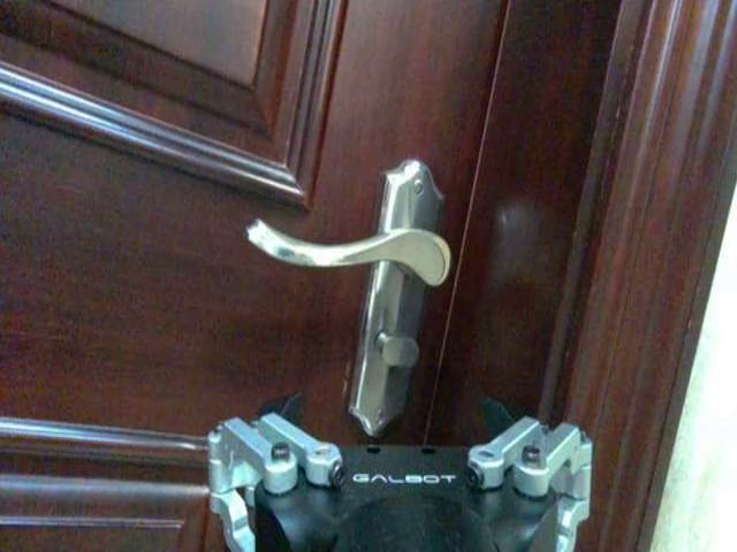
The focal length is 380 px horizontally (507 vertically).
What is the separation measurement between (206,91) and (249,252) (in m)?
0.079

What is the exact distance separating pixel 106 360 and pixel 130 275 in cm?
4.3

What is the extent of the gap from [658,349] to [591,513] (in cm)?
7.6

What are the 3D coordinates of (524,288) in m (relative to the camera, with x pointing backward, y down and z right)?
(-0.229, 0.003, 0.093)

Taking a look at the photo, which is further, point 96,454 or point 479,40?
point 479,40

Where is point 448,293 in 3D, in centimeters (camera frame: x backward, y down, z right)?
(-29.3, 0.7, 5.9)

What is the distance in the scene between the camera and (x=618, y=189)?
0.621ft

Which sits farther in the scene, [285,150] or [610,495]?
[285,150]

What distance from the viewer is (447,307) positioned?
0.294m

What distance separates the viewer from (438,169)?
281mm

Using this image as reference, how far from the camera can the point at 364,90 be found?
259 millimetres

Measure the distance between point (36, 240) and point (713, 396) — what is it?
449mm

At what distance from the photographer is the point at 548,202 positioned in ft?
0.721

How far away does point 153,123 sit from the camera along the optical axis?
22.7cm

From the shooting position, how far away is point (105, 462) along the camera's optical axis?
0.777ft

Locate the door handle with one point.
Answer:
(351,246)

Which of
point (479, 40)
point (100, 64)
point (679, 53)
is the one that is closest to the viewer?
point (679, 53)

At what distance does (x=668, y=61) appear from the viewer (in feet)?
0.610
